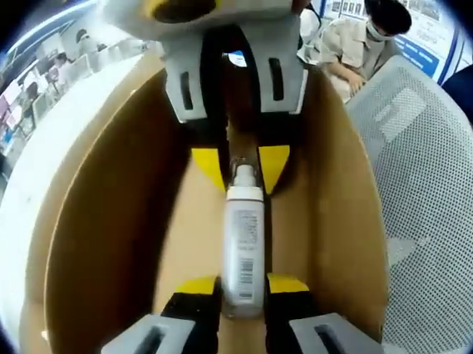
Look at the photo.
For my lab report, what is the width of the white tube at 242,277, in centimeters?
2.7 cm

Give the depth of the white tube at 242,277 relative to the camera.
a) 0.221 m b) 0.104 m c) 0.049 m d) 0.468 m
b

